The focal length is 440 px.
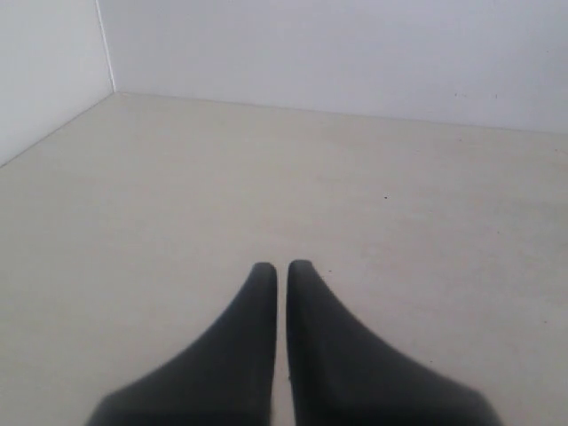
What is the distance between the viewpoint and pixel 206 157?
57.1 cm

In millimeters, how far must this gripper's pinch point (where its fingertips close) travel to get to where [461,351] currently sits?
257

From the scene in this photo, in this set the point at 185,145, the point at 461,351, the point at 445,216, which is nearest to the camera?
the point at 461,351

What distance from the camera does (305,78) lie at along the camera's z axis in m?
0.67

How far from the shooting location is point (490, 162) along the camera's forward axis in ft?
1.85

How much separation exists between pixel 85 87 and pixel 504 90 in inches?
24.61

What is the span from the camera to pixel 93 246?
1.375ft

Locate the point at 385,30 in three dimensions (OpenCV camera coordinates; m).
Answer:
(0.143, -0.225, 0.608)

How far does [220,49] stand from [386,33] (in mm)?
251

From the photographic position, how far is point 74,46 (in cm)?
65.8

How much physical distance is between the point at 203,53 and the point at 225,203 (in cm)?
31.9

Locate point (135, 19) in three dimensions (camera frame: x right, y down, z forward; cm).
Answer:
(-22.9, -27.0, 68.8)

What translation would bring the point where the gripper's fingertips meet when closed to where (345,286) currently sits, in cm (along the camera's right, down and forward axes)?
(5.3, 4.8, 25.8)

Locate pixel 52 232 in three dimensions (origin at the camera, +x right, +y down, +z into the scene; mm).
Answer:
(-226, 39, 435)

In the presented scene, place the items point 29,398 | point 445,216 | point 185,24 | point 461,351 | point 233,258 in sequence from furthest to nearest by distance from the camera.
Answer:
point 185,24
point 445,216
point 233,258
point 461,351
point 29,398

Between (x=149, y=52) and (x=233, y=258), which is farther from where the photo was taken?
(x=149, y=52)

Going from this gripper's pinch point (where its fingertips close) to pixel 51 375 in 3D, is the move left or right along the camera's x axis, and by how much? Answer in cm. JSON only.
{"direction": "left", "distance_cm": 16.1}

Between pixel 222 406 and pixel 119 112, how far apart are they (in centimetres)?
70.2

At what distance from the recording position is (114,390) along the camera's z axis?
295mm

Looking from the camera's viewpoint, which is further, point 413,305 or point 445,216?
point 445,216

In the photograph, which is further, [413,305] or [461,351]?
[413,305]

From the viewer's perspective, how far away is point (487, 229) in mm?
448

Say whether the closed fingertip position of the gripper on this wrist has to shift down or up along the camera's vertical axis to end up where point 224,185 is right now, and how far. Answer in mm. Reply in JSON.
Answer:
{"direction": "up", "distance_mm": 41}

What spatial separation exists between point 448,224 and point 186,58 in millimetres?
478

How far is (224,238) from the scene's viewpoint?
43.2cm

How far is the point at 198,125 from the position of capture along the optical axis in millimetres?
656

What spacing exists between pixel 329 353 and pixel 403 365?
0.01 metres
